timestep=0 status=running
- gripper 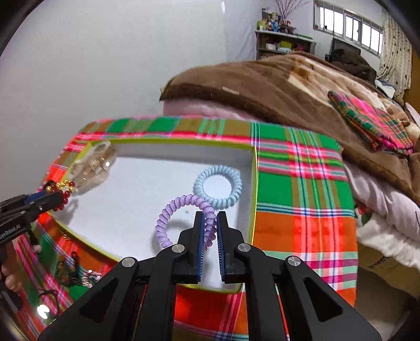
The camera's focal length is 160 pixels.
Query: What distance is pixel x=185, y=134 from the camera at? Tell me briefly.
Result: The distance between the lens and pixel x=185, y=134 is 25.2 cm.
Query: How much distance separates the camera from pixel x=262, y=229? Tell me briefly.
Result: The depth at pixel x=262, y=229 is 14.8 cm.
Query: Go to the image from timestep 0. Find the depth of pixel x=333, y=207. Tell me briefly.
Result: The z-distance from the camera to pixel x=333, y=207 is 14.5 cm.
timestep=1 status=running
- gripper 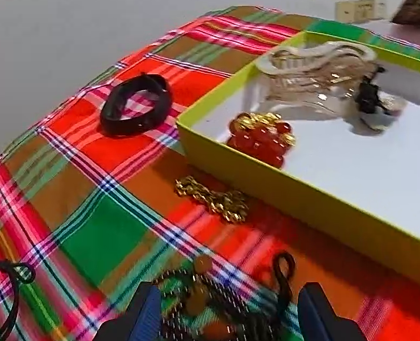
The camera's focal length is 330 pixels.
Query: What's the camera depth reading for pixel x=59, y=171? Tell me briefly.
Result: The photo places pixel x=59, y=171 at a depth of 22.5 cm.
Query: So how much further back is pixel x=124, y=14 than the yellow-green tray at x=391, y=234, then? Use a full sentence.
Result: The depth gap between the yellow-green tray at x=391, y=234 and the farther pixel x=124, y=14 is 63.0 cm.
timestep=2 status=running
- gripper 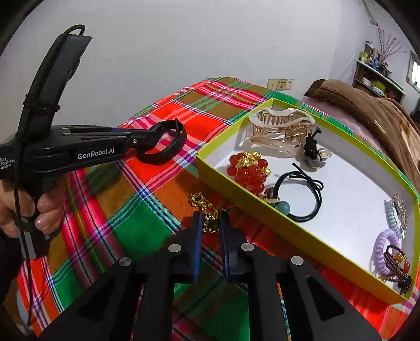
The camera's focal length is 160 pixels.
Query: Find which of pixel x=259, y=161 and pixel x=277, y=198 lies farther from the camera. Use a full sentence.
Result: Between pixel x=259, y=161 and pixel x=277, y=198, the object deeper in the scene is pixel x=259, y=161.
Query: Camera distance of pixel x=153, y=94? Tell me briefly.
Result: The camera sees pixel x=153, y=94 at a depth of 67.7 cm.
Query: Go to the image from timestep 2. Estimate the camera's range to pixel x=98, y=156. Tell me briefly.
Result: Pixel x=98, y=156 sits 9.3 cm from the camera.
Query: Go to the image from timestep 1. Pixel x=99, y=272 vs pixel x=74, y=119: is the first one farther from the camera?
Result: nope
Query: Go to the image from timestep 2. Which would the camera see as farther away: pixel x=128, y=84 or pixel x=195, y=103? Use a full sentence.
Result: Ranking pixel x=128, y=84 and pixel x=195, y=103 by depth, the farther comes out as pixel x=128, y=84.
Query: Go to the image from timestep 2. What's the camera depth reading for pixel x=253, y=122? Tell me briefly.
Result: Pixel x=253, y=122 is at a depth of 14.5 cm.
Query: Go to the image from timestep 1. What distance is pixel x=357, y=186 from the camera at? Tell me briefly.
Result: Pixel x=357, y=186 has a depth from the camera of 16.6 cm.
